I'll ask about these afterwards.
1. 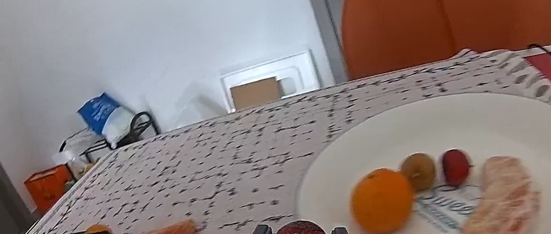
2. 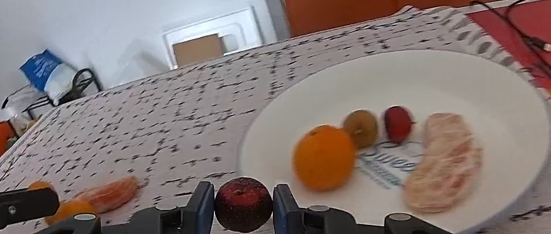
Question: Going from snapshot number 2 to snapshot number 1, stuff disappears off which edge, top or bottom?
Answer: bottom

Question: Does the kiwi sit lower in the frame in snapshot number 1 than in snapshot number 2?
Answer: yes

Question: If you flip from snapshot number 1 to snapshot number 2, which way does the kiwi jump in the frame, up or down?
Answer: up

